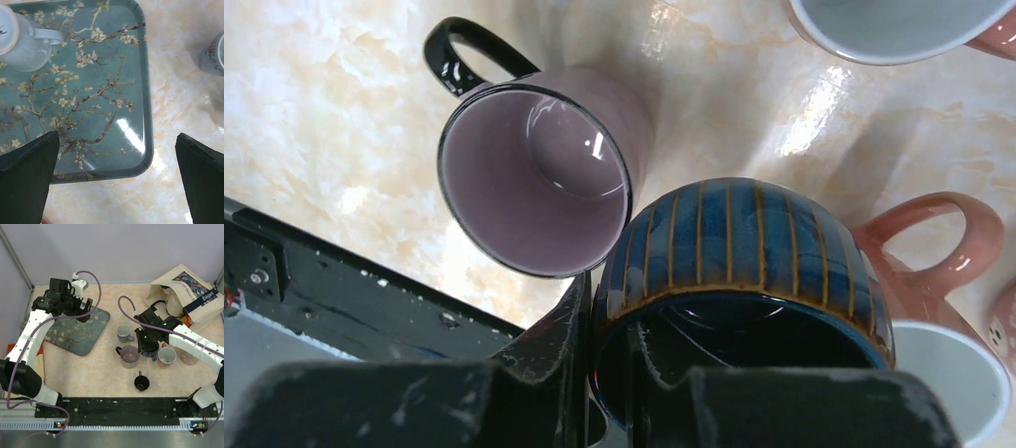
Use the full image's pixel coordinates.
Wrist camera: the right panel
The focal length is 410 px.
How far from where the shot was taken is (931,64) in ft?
0.629

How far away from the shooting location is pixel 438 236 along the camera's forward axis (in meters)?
0.310

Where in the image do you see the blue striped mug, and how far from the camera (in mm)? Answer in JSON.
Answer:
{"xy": [733, 247], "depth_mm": 94}

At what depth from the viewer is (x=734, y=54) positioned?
0.685 ft

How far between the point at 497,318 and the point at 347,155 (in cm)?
16.9

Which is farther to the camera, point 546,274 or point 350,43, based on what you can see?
point 350,43

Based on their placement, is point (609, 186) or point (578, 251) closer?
point (578, 251)

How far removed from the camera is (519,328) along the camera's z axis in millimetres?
339

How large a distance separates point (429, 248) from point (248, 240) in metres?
0.172

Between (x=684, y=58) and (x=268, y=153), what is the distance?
323 mm

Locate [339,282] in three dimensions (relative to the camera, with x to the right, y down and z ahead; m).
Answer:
(-0.251, 0.051, 0.357)

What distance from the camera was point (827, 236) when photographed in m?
0.101

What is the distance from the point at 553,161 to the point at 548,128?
0.067 ft

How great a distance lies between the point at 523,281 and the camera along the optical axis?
0.312m

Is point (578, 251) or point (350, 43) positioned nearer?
point (578, 251)

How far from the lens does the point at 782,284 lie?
8.7 cm

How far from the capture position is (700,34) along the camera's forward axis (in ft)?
0.682

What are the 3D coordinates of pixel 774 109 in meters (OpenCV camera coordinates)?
(0.083, -0.063, 0.217)
